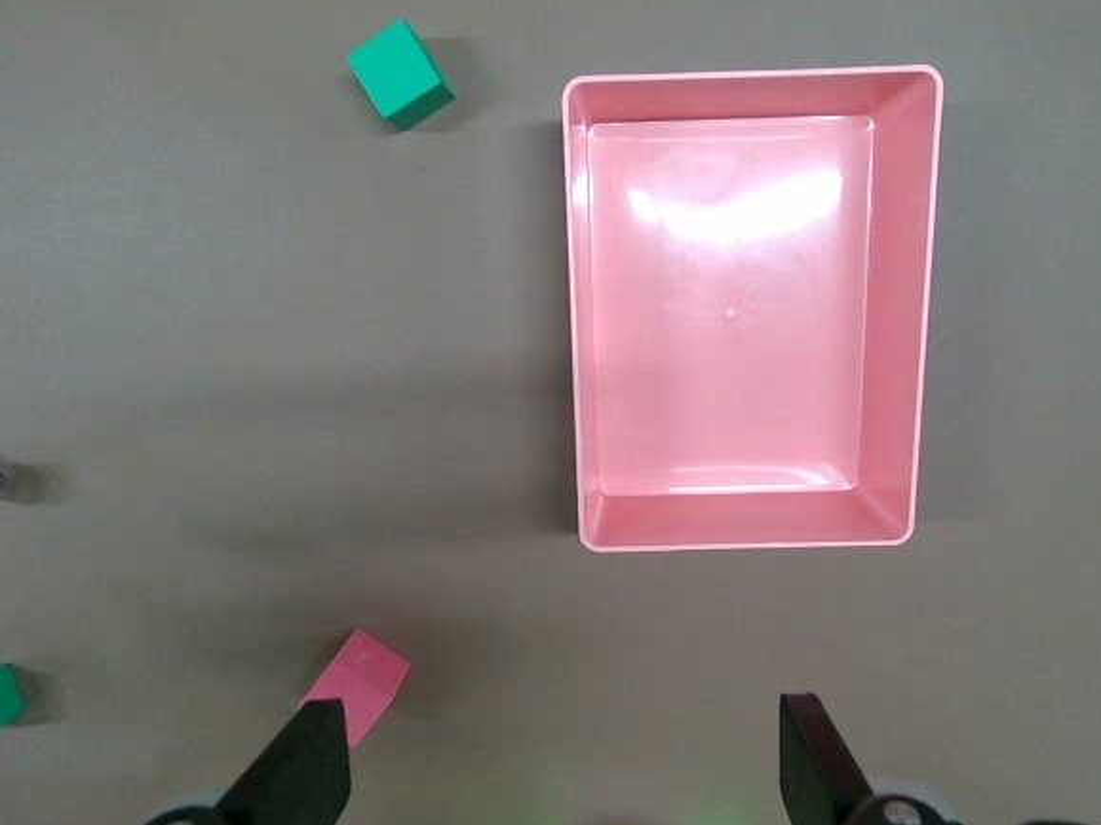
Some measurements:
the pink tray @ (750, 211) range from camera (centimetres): 57.1
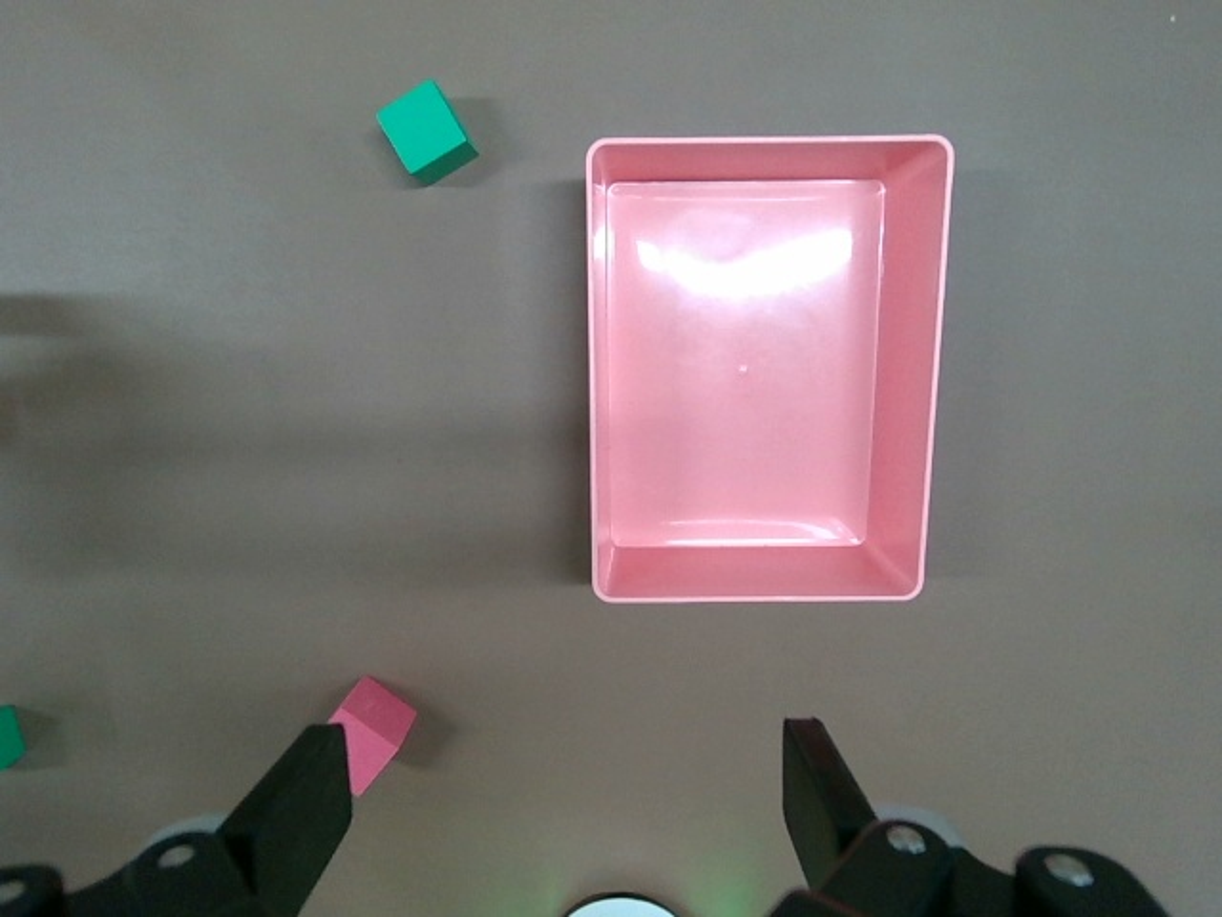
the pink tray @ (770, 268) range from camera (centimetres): 58.8
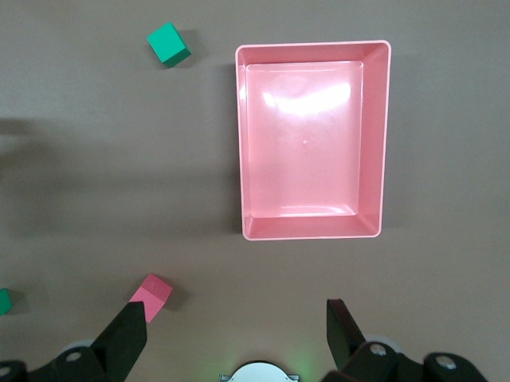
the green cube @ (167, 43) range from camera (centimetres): 51.9
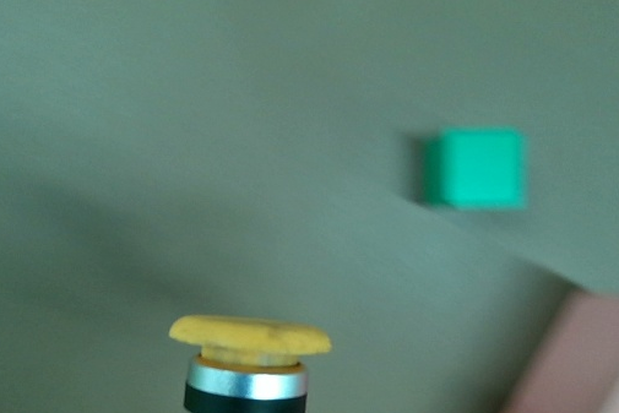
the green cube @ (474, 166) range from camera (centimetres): 30.6
